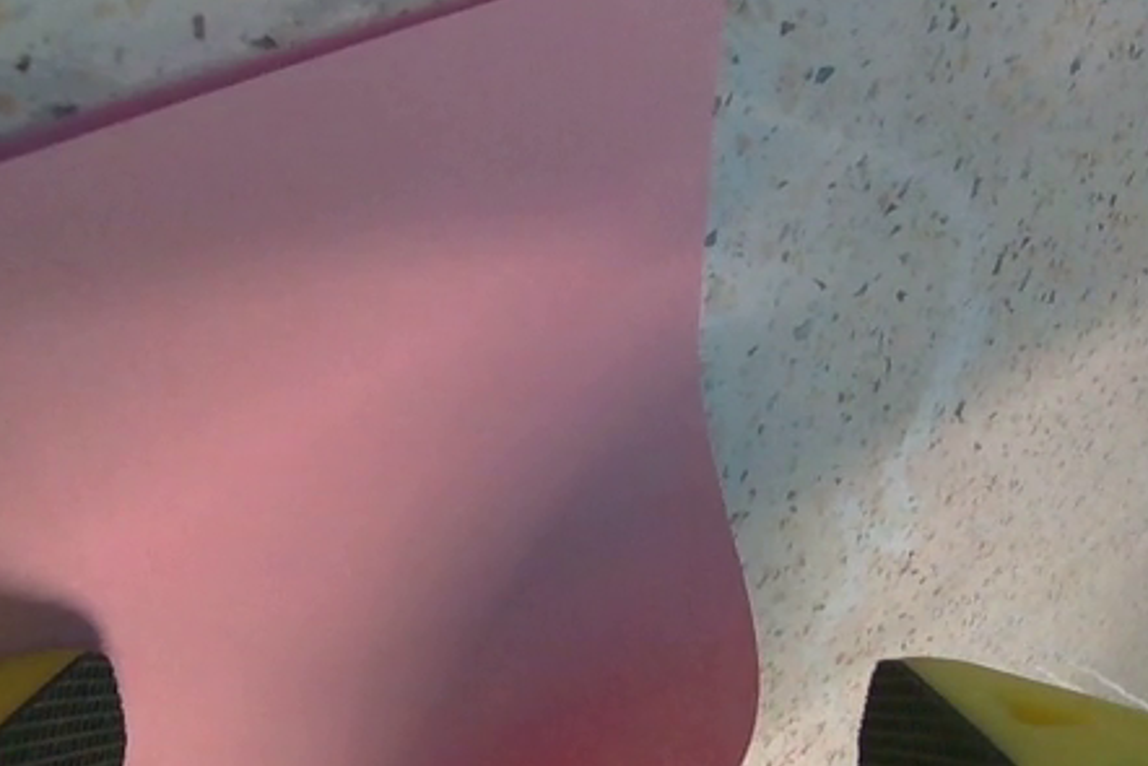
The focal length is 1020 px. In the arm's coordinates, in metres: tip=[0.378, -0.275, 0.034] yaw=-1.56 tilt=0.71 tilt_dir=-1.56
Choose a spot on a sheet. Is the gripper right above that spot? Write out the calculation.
Sheet: pixel (292, 432)
Spot straight below the gripper: (349, 573)
Error right in the image ≈ -0.006 m
Error up in the image ≈ 0.020 m
Image right, in the arm's axes = (cos(yaw), sin(yaw)) = (cos(-1.56), sin(-1.56)) = (0.011, -1.000)
Image up, in the arm's axes = (-sin(yaw), cos(yaw)) = (1.000, 0.011)
Move = error right * image right + error up * image up = -0.006 * (0.011, -1.000) + 0.020 * (1.000, 0.011) = (0.020, 0.006) m
New position = tip + move = (0.378, -0.275) + (0.020, 0.006) = (0.398, -0.269) m
Length of the move = sqrt(0.020^2 + 0.006^2) = 0.021 m
Lined up (within 0.02 m)? 0.021 >= 0.02, so no
